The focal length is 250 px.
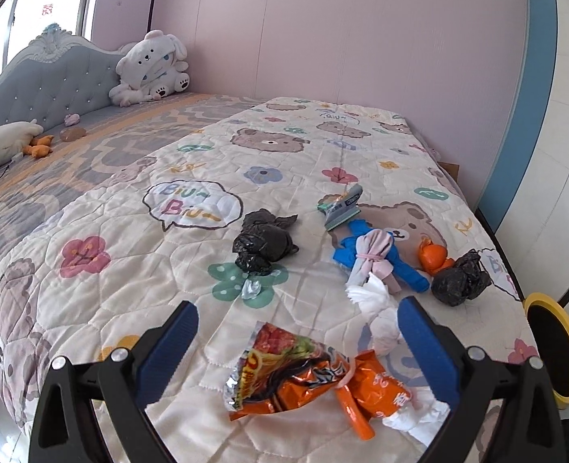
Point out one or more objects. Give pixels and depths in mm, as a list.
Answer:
- bear-print quilt [143,280]: 254 mm
- orange noodle wrapper [297,378]: 143 mm
- blue bag [406,276]: 279 mm
- white tissue [372,304]: 224 mm
- orange scrap [432,258]: 306 mm
- black bag [263,244]: 277 mm

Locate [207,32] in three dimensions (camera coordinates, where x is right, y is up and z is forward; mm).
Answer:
(-626, 1554, 1422)

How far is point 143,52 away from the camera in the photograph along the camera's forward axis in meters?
1.25

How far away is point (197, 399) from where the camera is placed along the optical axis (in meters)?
0.15

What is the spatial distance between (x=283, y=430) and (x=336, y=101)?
1728 millimetres

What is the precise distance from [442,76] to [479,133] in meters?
0.47

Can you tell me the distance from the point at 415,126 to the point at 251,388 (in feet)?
5.67

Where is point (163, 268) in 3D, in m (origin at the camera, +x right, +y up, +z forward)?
(-0.148, -0.045, 0.277)

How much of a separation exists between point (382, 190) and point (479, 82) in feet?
4.73

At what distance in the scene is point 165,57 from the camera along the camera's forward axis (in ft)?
4.60

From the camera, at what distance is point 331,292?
0.28 m

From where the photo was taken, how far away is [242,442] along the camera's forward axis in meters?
0.13

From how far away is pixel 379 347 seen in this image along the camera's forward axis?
0.20 m

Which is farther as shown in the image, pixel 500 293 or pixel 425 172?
pixel 425 172

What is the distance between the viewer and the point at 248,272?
29.4 centimetres

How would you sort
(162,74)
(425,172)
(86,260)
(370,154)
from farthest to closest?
(162,74) → (370,154) → (425,172) → (86,260)

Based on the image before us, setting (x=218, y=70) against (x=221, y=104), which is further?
(x=218, y=70)

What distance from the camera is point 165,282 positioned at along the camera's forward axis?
0.26 m
